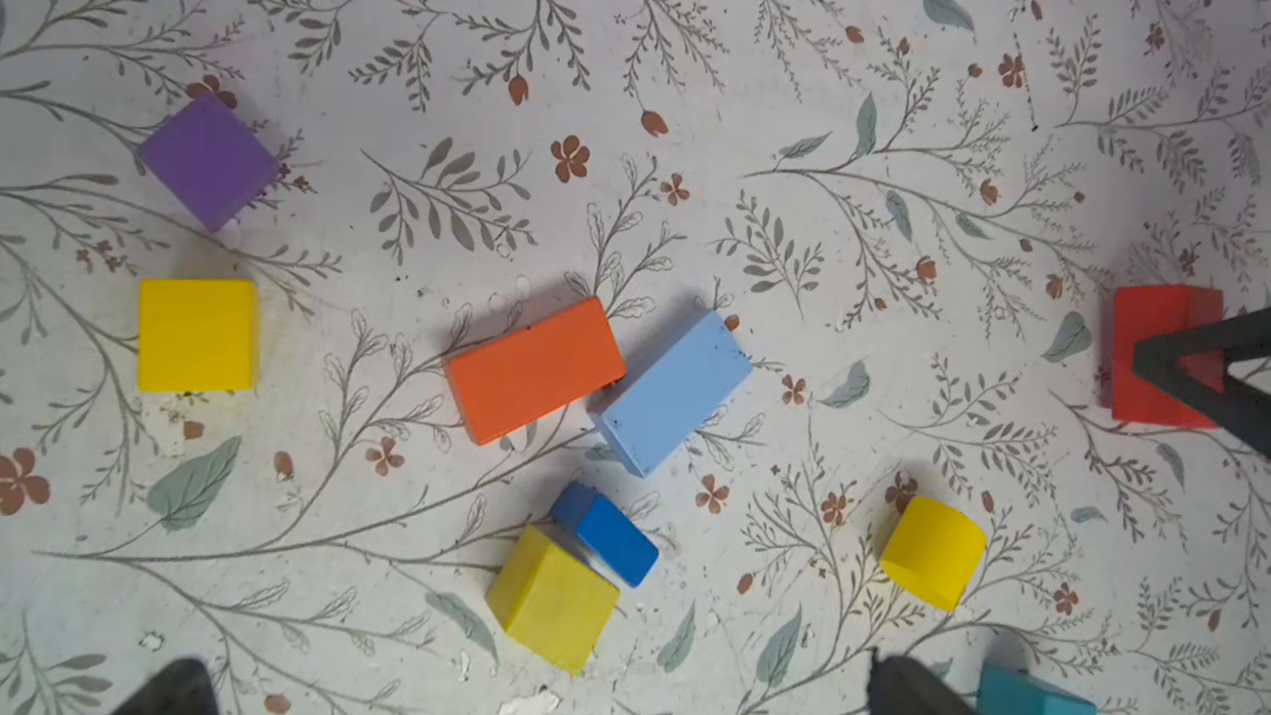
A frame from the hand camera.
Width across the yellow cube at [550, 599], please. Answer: I'd put it at 3.7 cm.
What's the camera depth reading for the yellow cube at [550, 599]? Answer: It's roughly 22.3 cm from the lens.
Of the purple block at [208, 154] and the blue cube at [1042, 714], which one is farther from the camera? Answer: The blue cube is more distant.
